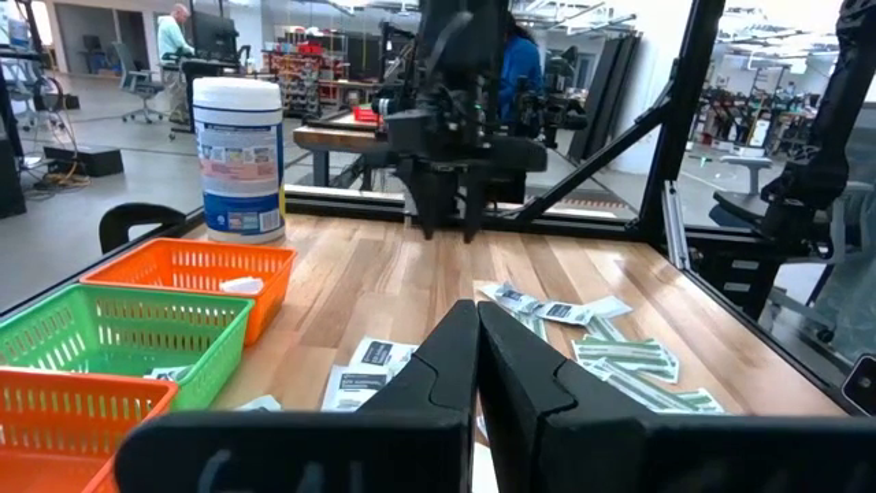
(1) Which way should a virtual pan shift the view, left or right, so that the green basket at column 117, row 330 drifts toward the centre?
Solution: left
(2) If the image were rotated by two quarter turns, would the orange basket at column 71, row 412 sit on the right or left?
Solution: right
